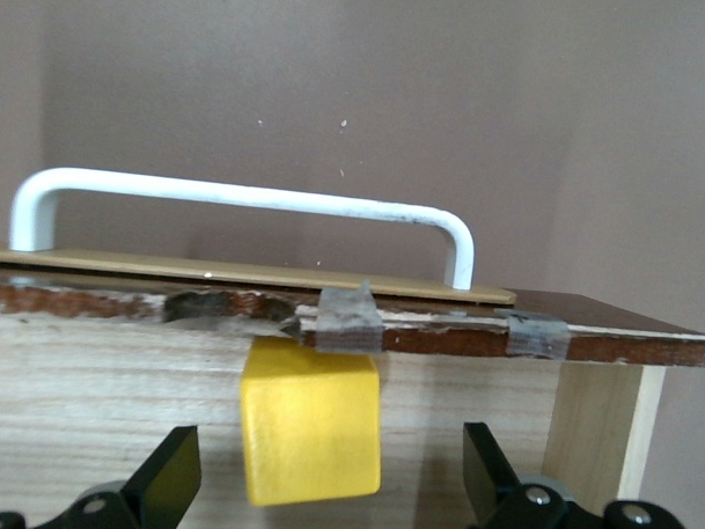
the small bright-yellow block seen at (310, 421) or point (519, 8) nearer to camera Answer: the small bright-yellow block seen at (310, 421)
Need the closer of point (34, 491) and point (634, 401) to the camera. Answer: point (634, 401)
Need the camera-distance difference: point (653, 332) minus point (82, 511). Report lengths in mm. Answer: approx. 46 millimeters
